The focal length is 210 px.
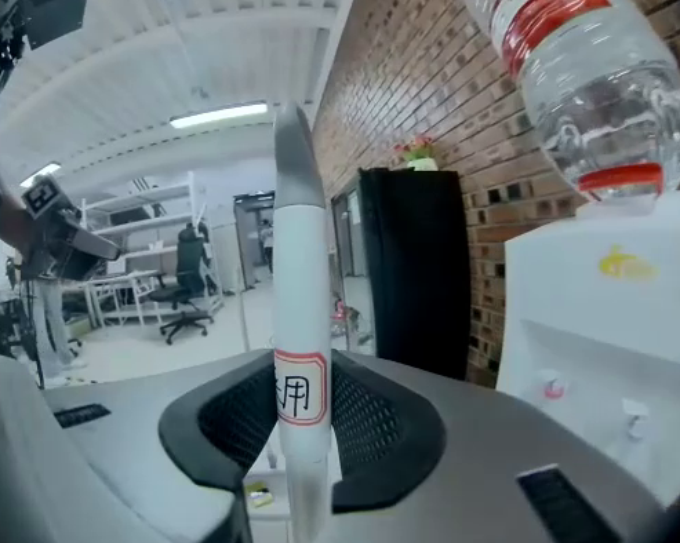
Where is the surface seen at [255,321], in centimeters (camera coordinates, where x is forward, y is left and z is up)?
(249.5, 104.6, -66.5)

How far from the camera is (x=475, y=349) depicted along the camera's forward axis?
0.848m

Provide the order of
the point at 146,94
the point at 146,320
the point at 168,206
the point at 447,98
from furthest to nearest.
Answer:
1. the point at 168,206
2. the point at 146,320
3. the point at 146,94
4. the point at 447,98

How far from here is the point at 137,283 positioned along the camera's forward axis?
2.110 m

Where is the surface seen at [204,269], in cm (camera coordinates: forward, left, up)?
(247.7, 183.5, -2.0)

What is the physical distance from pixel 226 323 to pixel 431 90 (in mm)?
3065

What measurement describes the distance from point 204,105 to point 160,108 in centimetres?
66.5

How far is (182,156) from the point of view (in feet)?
8.606

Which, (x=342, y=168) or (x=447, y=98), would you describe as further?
(x=342, y=168)

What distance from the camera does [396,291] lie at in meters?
0.684

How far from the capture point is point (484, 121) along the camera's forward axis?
53.9 centimetres

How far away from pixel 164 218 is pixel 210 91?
1955 mm

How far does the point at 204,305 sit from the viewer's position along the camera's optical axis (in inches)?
104.27

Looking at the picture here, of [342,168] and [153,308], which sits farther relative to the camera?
[153,308]

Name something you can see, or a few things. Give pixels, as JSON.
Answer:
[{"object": "white pole", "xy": [291, 277]}]

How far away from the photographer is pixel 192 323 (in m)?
2.213

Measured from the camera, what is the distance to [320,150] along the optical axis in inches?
102.94

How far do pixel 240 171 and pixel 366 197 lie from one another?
4.842m
